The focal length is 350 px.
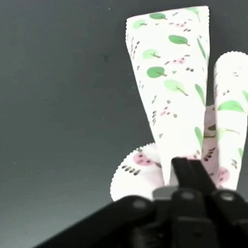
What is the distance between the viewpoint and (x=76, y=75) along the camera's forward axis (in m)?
0.401

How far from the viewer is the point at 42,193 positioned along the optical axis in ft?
1.660

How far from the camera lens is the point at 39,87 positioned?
41.5cm

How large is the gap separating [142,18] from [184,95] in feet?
0.377

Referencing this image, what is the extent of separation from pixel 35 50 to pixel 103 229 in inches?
12.72

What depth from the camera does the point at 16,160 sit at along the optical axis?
47.9 centimetres

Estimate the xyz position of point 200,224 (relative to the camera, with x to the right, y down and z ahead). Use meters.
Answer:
(0.022, 0.030, 0.101)

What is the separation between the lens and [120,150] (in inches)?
17.65

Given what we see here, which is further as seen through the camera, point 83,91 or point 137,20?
point 83,91

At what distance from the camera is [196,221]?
0.103m

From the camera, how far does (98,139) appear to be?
1.457ft

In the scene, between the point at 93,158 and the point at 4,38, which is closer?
the point at 4,38

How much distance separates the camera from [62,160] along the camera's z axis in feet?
1.539

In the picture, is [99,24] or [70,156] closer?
[99,24]

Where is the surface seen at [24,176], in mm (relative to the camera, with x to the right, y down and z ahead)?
(-142, 74, 492)

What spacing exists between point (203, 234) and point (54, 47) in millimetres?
328

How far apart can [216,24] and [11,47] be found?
0.731 feet
